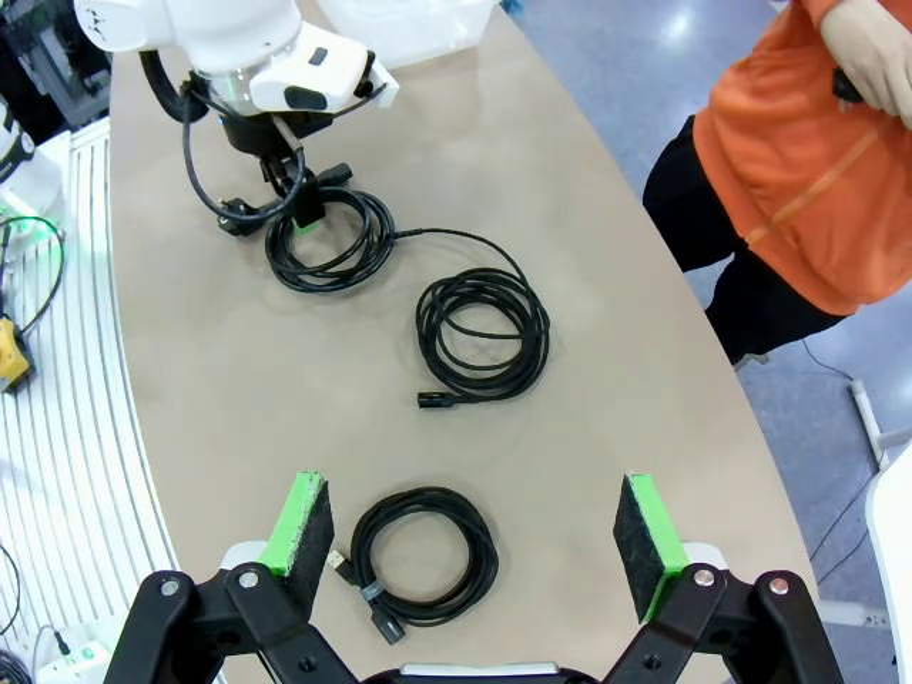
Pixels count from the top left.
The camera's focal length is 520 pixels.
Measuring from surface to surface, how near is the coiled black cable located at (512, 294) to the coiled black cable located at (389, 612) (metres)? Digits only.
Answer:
0.075
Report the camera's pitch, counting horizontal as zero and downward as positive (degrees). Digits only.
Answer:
70
